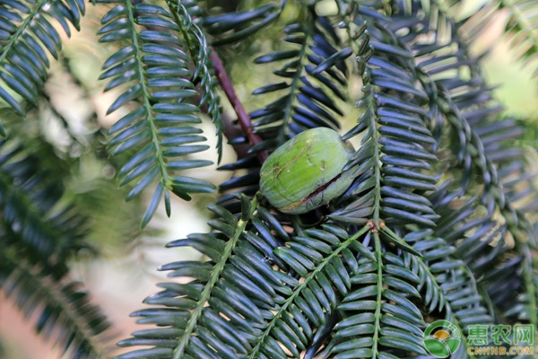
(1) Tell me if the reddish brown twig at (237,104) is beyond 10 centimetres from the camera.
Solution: yep
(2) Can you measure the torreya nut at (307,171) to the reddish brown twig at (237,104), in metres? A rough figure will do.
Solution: 0.04 metres
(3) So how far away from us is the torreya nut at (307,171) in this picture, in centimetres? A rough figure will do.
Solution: 20 centimetres
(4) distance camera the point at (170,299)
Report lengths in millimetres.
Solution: 189 millimetres
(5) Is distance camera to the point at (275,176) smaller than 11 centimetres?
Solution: nope
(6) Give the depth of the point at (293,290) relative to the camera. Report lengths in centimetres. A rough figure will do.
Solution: 21 centimetres
